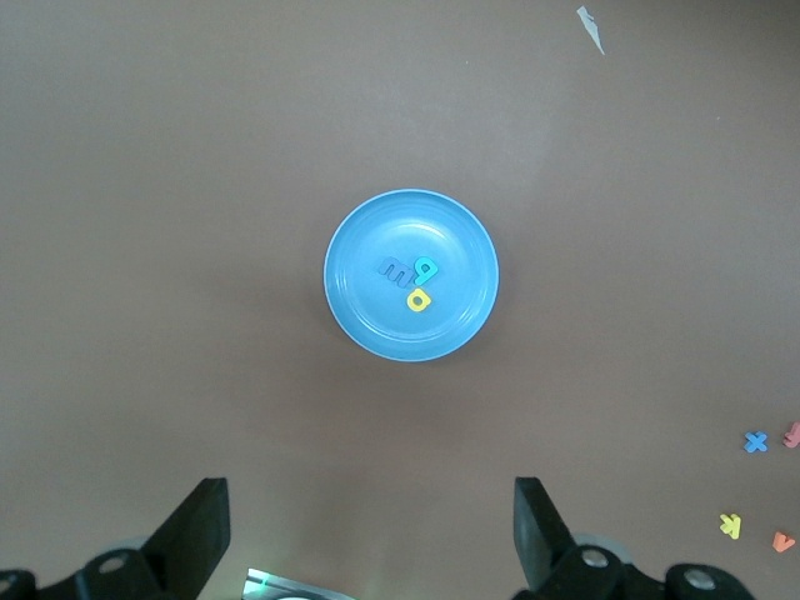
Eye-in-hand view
[INFO] lens-to-blue plate distance (inches): 22
[INFO] the blue plate est. width (inches): 8
